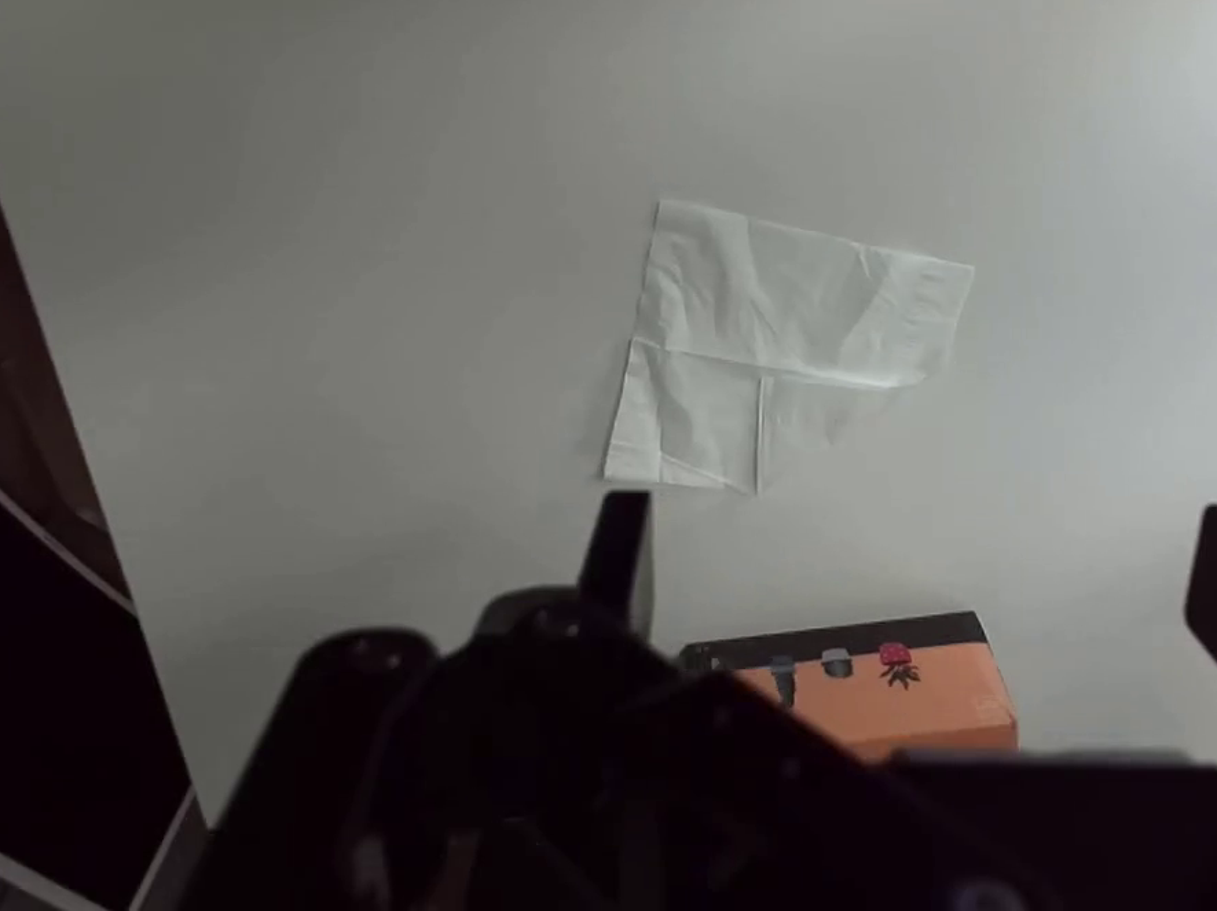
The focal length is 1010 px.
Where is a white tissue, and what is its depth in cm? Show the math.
Pixel: (792, 318)
Edge pixels: (632, 337), (897, 393)
Size in pixels = sqrt((897 - 632)^2 + (393 - 337)^2) = 271 px
True size ≈ 19.0 cm
Depth = focal length * true size / size in pixels = 1010 * 19.0 / 271 = 70.8 cm
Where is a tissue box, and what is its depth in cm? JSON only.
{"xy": [890, 682], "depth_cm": 75.5}
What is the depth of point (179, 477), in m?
0.709
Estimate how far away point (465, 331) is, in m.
0.670
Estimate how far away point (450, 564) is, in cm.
76.0
